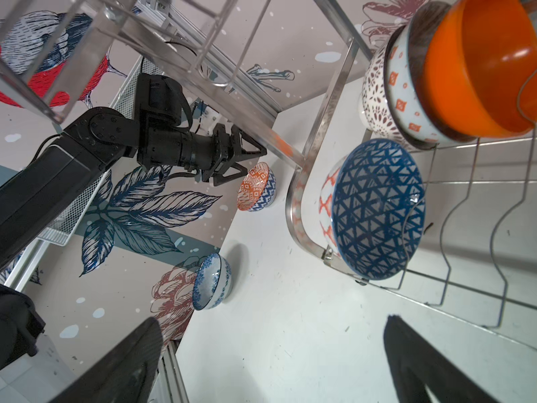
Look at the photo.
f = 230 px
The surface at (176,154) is 23.2 centimetres above the table.
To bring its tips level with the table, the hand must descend 20.8 centimetres.
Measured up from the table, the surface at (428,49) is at 14.1 centimetres.
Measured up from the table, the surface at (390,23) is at 3.8 centimetres.
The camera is 27.8 centimetres above the table.
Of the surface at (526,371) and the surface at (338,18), the surface at (526,371) is lower.
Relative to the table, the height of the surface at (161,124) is 26.9 centimetres.
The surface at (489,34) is 9.9 centimetres above the table.
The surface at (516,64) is 6.7 centimetres above the table.
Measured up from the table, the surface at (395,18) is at 4.1 centimetres.
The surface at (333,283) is 0.0 centimetres above the table.
